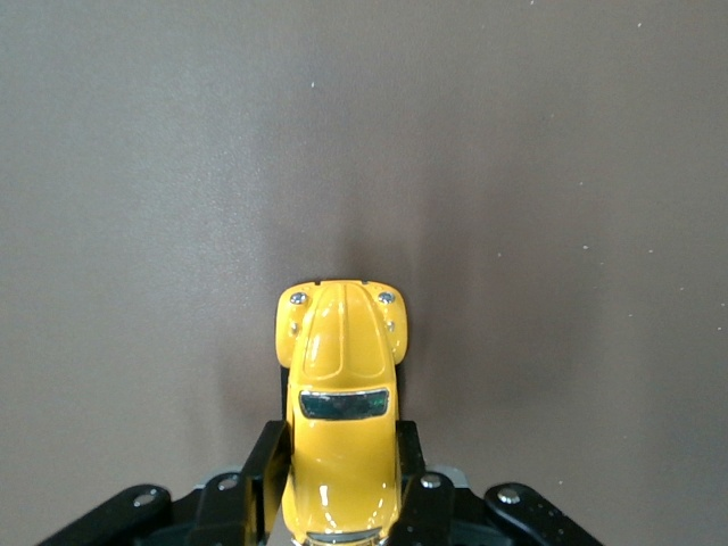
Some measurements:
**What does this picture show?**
A yellow toy car sits between the black fingers of a gripper, above a plain grey-brown surface.

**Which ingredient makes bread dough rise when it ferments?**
Yeast

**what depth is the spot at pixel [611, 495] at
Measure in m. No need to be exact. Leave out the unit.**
0.19

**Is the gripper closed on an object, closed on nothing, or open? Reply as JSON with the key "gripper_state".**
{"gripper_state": "closed on an object"}

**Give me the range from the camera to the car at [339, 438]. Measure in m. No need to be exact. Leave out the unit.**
0.14

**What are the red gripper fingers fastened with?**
The gripper fingers are black, not red, and they have silver-coloured screws.

